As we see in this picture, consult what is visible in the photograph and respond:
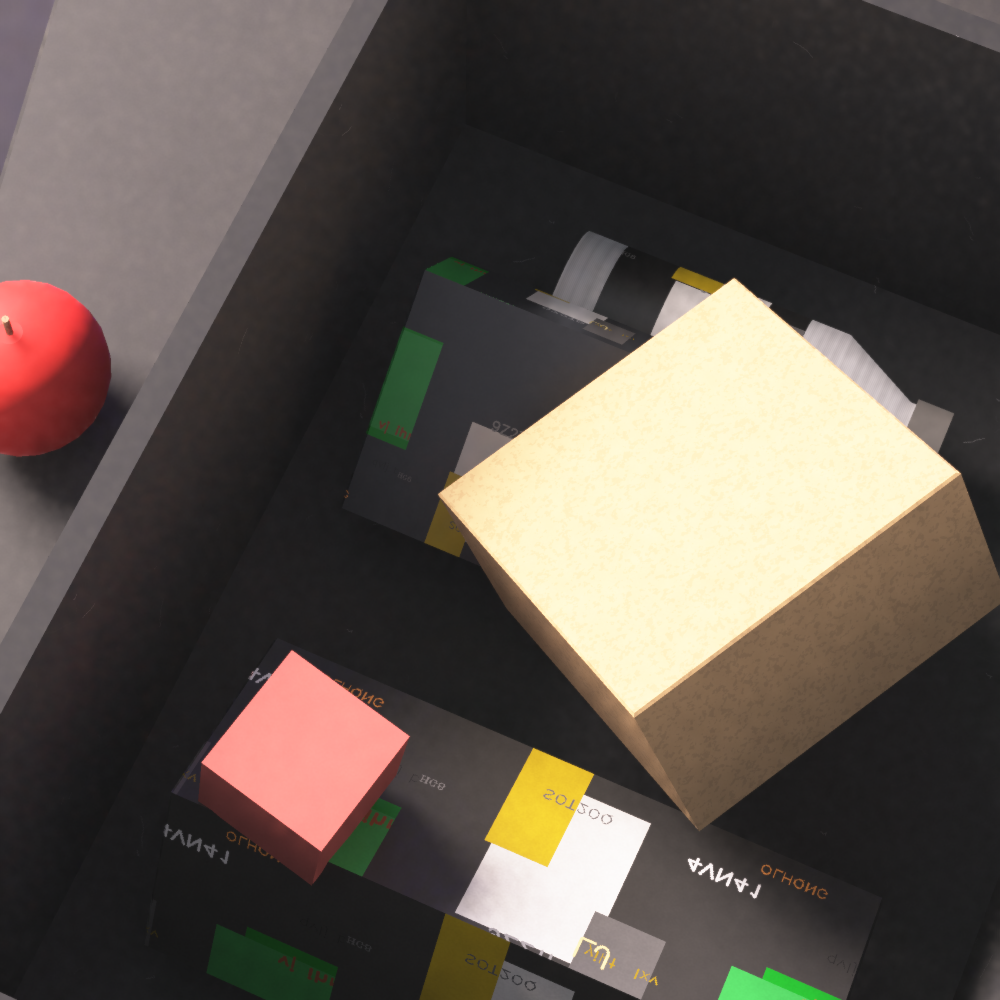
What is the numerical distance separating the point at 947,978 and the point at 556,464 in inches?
8.77

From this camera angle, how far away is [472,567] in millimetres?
911

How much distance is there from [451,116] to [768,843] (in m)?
0.29

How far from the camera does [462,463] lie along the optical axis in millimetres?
873

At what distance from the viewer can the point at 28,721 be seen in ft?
2.43

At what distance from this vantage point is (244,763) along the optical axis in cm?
73.7

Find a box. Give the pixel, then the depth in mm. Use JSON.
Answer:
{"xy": [726, 548], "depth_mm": 748}

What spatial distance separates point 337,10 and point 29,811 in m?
0.37

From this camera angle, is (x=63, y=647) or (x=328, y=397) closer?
(x=63, y=647)

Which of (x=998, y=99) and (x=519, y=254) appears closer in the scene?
(x=998, y=99)

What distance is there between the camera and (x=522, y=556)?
774 millimetres

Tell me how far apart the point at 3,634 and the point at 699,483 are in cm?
27.2

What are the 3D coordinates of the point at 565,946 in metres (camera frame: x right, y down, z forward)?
(0.019, 0.131, 0.762)

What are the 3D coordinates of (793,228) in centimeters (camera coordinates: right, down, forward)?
(10.6, -9.8, 94.5)

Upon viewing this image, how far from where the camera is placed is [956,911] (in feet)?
2.85

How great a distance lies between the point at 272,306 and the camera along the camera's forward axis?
0.82 m

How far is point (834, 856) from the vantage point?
874 mm

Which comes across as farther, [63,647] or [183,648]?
[183,648]
